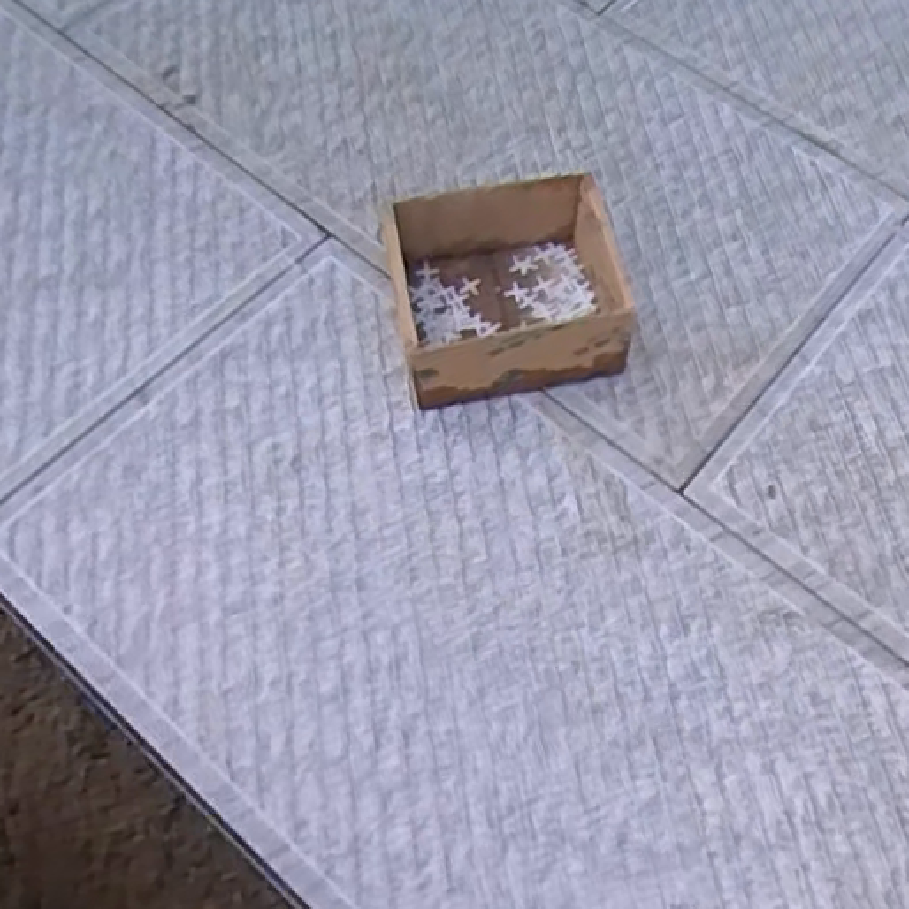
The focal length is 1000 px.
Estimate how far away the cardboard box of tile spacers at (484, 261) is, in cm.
64.1
